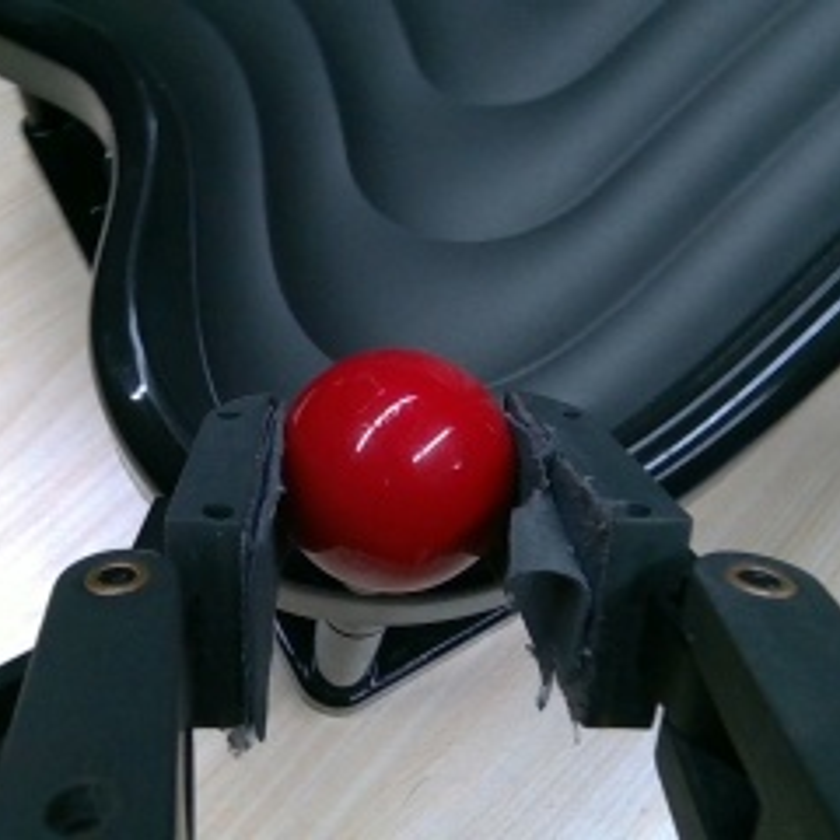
the red ball located at (397, 463) est. width = 29 mm
